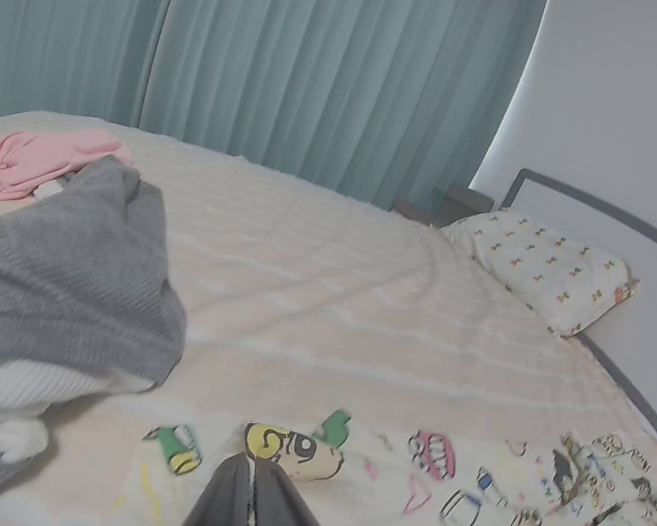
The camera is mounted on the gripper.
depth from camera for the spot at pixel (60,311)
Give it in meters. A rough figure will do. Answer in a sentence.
It's roughly 0.1 meters from the lens.
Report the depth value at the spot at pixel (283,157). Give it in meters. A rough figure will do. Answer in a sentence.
Its depth is about 1.4 meters.
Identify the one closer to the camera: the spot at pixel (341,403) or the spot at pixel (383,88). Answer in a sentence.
That would be the spot at pixel (341,403).
